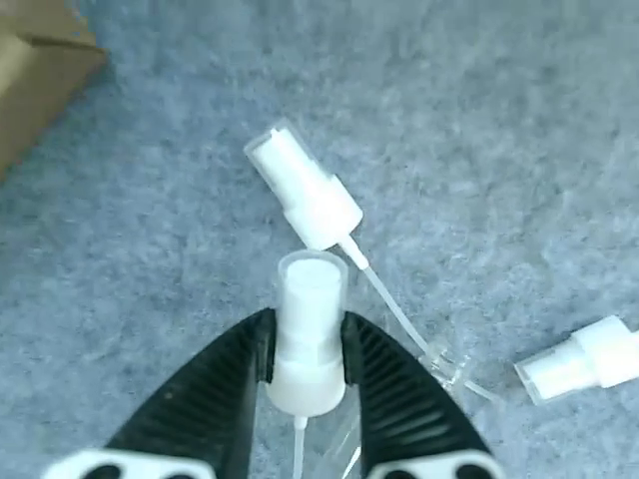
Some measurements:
The depth of the spot at [522, 425] is 8 inches.
The spot at [238, 56] sits 6 inches from the camera.
When the spot at [74, 412] and the spot at [322, 44] are compared by camera distance, the farther is the spot at [74, 412].
The distance between the lens and the spot at [337, 418] is 8 inches.
The spot at [593, 352] appears at a camera distance of 6 inches.
